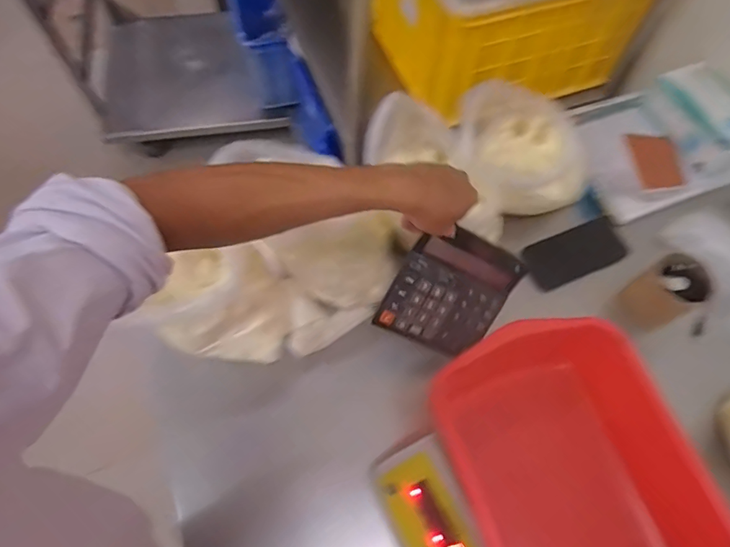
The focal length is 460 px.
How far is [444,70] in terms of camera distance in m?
0.860

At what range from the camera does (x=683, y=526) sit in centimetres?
43.6

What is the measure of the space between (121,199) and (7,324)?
118mm

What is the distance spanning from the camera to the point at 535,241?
0.753 metres

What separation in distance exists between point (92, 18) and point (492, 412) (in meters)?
2.159

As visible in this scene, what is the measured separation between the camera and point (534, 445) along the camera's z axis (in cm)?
53.9

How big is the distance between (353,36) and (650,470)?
665 mm

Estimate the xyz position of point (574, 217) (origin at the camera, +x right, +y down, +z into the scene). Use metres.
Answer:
(0.356, -0.095, 0.774)

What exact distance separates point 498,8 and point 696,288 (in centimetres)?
53.8

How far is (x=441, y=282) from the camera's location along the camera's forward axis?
1.836 feet

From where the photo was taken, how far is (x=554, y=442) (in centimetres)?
53.1

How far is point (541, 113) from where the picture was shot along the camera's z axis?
0.698 m

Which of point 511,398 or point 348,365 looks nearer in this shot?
point 511,398

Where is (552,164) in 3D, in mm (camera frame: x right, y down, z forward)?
(279, -162, 679)

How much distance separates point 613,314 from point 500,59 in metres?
0.508

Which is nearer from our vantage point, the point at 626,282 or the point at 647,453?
the point at 647,453

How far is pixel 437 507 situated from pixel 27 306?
45.2 centimetres

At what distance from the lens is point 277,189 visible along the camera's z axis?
1.284 feet

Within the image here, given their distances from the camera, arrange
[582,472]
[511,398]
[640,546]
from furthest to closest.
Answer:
[511,398]
[582,472]
[640,546]

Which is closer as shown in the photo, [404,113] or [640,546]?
[640,546]

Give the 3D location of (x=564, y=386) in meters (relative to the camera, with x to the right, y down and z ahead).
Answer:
(0.237, 0.135, 0.541)

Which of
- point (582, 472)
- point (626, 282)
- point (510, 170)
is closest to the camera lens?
point (582, 472)

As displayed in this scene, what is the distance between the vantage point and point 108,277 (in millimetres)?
313
